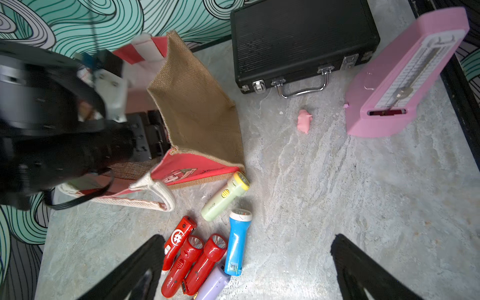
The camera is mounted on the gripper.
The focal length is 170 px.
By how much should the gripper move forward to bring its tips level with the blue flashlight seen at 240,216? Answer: Estimated 18.7 cm.
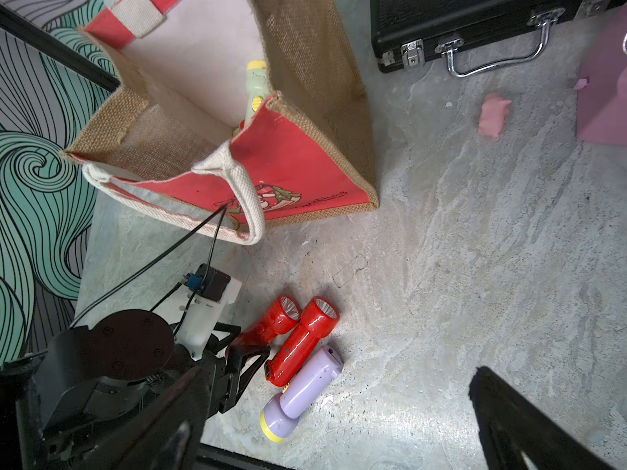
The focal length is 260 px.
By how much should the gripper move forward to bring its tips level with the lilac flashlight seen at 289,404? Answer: Estimated 14.3 cm.
